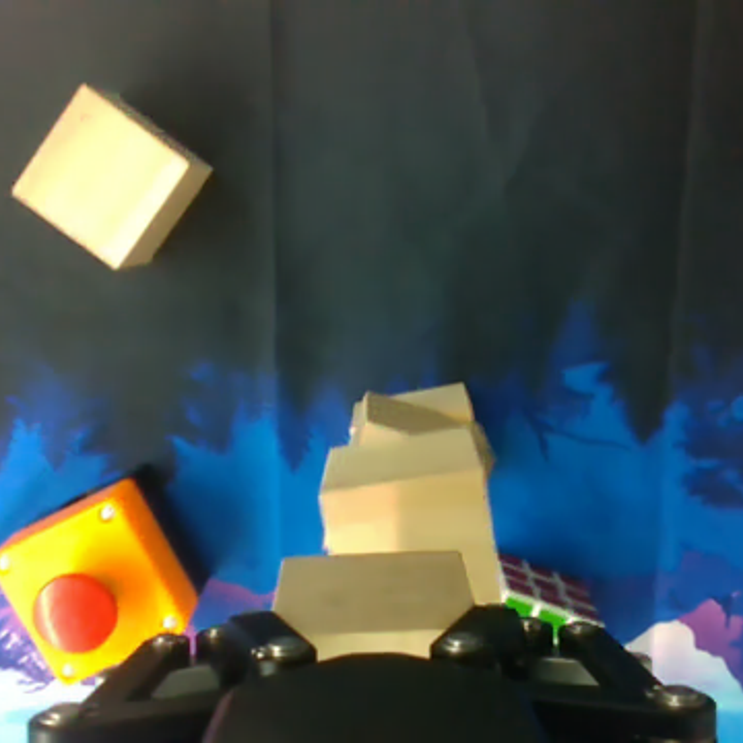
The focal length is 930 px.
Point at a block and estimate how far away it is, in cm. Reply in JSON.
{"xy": [110, 182], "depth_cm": 43.5}
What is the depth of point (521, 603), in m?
0.474
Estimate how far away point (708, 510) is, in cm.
52.3
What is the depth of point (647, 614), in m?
0.534
